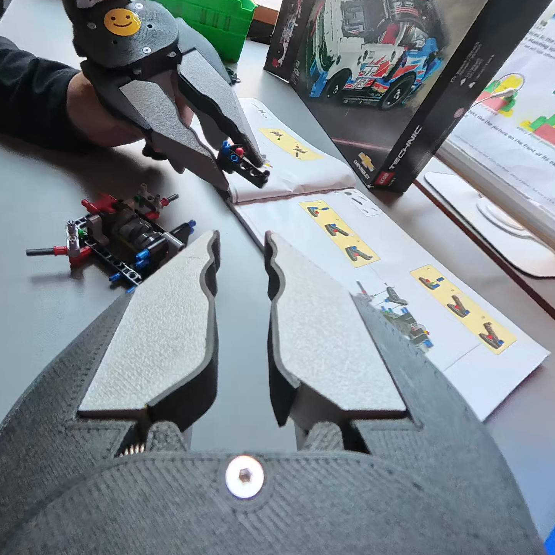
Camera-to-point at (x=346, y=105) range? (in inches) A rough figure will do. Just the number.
19
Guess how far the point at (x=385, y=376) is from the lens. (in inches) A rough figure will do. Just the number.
3
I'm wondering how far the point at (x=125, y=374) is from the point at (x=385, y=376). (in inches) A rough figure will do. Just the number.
2
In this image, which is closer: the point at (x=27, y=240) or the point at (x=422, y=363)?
point at (x=422, y=363)
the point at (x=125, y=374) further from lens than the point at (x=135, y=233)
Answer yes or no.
no
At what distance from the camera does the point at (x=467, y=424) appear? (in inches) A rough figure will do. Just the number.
3
